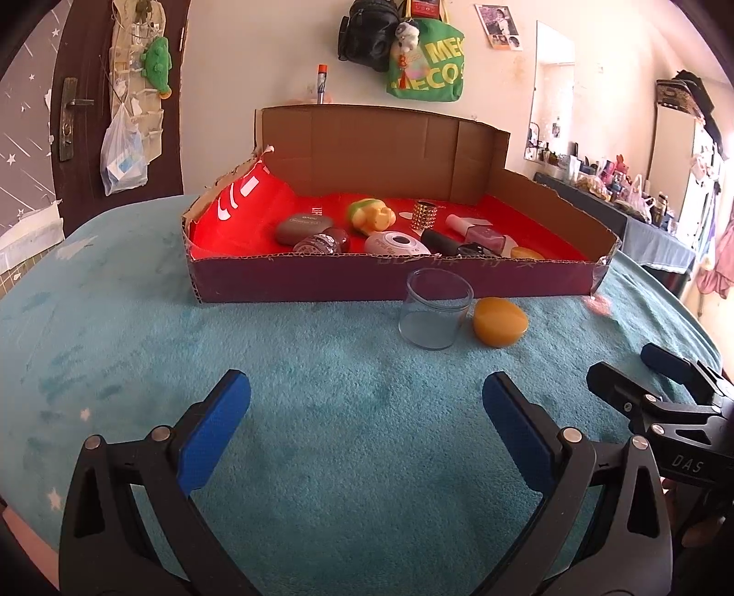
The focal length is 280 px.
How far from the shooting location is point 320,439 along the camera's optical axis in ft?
0.347

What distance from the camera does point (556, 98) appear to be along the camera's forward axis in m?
0.992

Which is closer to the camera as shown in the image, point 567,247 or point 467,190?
point 567,247

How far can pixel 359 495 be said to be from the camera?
0.086 meters

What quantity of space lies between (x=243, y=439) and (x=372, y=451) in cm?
5.4

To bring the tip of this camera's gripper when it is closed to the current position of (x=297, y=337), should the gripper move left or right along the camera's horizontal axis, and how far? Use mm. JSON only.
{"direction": "left", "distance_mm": 38}

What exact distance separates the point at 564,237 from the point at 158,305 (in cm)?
39.4

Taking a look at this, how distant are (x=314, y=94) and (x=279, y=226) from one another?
1105 millimetres

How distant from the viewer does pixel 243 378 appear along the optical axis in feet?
0.331

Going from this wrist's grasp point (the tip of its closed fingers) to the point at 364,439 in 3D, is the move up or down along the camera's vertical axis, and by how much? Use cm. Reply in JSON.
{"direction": "down", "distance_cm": 2.7}

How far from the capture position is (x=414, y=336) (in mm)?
156

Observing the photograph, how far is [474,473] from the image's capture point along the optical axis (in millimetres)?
94

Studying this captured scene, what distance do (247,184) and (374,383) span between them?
26.0 cm

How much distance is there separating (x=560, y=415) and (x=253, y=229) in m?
0.270

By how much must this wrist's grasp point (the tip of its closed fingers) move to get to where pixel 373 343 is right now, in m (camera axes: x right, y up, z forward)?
(0.005, 0.006, 0.029)

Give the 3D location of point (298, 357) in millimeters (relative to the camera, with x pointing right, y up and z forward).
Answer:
(-35, -34, 144)

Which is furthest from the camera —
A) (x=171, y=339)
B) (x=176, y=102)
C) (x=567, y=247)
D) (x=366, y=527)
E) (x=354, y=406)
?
(x=176, y=102)

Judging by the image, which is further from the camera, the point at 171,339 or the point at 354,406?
the point at 171,339

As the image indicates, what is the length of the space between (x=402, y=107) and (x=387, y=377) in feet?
4.163

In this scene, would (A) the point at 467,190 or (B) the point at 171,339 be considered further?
(A) the point at 467,190

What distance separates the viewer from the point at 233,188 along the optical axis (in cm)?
23.4

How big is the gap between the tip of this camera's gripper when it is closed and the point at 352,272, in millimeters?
59

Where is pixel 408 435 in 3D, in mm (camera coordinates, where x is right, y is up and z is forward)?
(19, -62, 110)

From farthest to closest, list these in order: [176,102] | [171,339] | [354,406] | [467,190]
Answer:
[176,102], [467,190], [171,339], [354,406]

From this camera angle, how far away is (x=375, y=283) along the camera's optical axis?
0.177 meters

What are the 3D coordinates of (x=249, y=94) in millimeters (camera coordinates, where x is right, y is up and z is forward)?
(-512, 881, 956)

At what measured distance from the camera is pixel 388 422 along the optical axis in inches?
4.56
